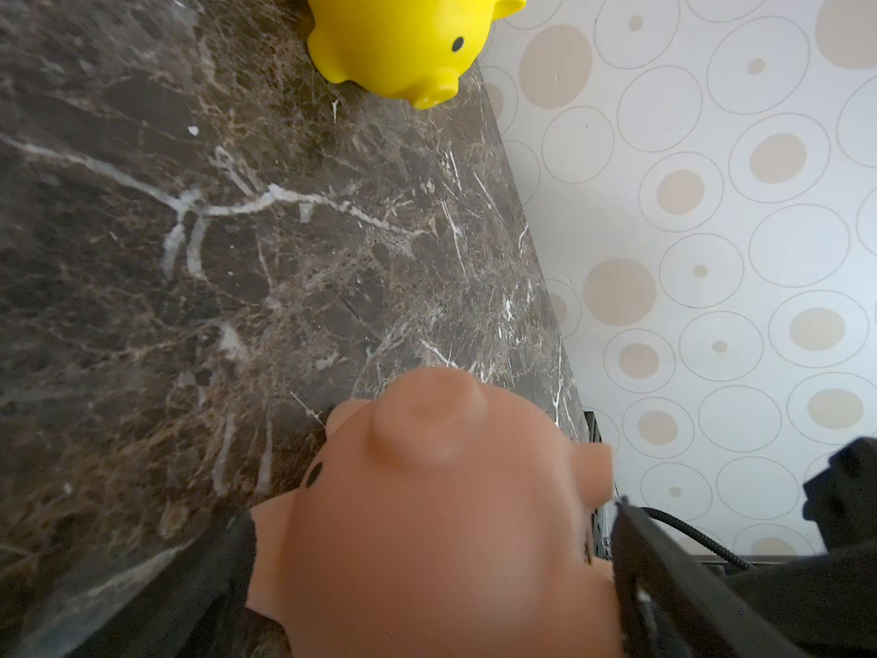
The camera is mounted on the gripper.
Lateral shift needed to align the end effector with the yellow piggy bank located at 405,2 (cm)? 1.1 centimeters left.
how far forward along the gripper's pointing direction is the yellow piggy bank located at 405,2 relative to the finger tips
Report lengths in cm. Around 17.3 centimeters to go.
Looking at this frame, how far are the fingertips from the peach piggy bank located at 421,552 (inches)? My estimate: 0.2 inches.
